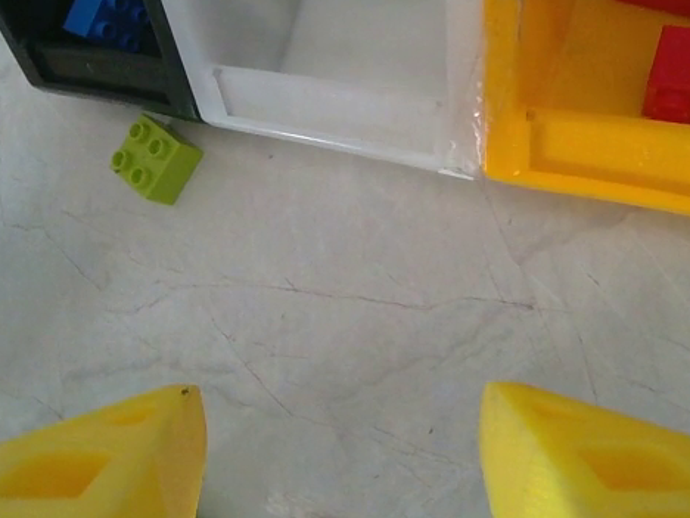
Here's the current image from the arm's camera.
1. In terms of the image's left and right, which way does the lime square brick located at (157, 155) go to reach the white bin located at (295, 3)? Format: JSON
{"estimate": "right"}
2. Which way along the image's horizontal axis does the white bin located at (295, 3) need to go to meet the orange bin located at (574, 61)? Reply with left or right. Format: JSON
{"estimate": "right"}
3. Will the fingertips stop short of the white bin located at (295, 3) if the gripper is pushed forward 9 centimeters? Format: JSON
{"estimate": true}
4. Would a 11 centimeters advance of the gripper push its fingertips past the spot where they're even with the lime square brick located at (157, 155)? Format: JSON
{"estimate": false}
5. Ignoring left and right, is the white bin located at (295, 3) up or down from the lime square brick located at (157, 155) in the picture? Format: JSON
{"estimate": "up"}
